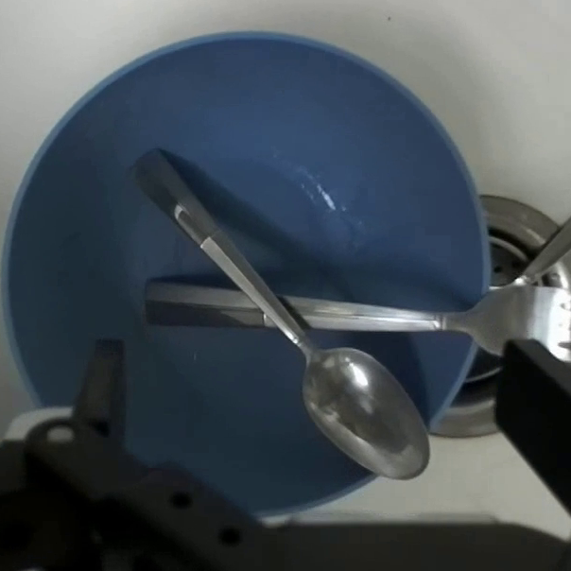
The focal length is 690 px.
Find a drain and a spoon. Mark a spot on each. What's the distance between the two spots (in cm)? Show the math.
Drain: pixel (521, 225), depth ≈ 30.5 cm
Spoon: pixel (361, 409), depth ≈ 24.4 cm
Gap across the image ≈ 11.1 cm
Depth gap = 30.5 - 24.4 = 6.1 cm
Straight-line distance = √(gap across the image² + depth gap²) = √(11.1² + 6.1²) = 12.7 cm
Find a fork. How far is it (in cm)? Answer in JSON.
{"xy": [538, 313], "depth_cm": 23.2}
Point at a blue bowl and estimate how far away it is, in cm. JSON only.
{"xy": [319, 159], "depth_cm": 28.5}
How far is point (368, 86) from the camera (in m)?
0.235
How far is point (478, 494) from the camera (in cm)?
32.3
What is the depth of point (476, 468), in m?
0.321
